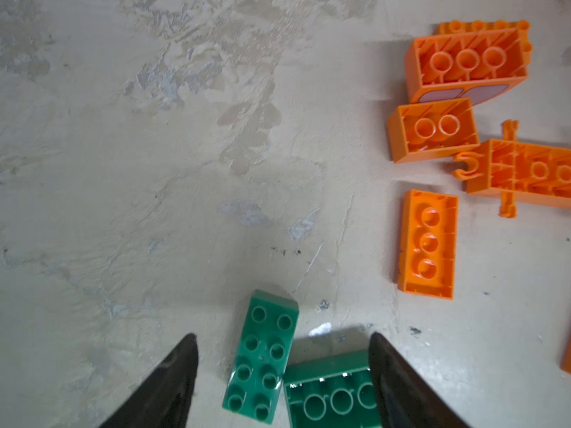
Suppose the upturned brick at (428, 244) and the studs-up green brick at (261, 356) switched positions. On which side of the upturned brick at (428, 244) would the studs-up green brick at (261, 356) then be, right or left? Right.
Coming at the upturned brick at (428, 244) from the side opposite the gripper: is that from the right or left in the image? Right.
